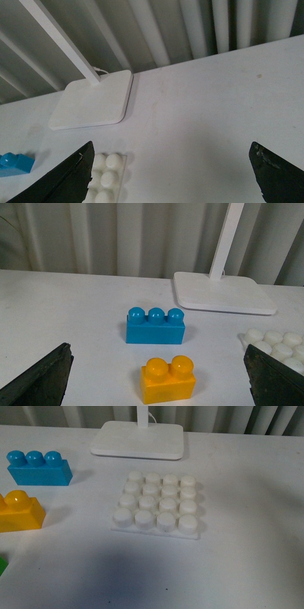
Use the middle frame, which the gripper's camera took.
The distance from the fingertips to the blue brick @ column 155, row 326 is 0.237 m.
